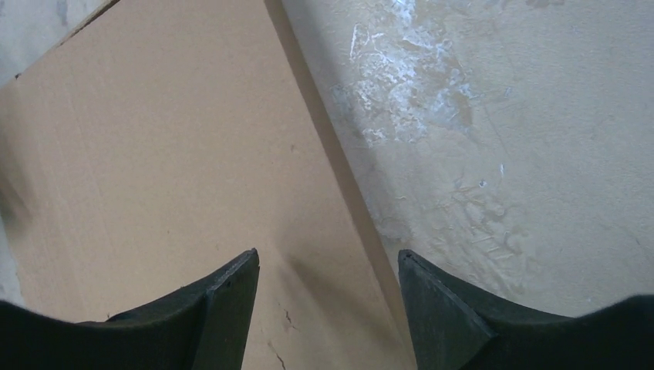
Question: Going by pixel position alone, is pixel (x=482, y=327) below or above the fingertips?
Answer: Pixel (x=482, y=327) appears below the fingertips in the frame.

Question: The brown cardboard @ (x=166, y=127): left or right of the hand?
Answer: It's left for the brown cardboard @ (x=166, y=127).

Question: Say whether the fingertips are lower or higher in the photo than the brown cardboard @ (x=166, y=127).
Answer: In the photo, the fingertips appear lower than the brown cardboard @ (x=166, y=127).

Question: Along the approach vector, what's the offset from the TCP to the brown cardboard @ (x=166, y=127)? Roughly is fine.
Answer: I'd say 3 inches.

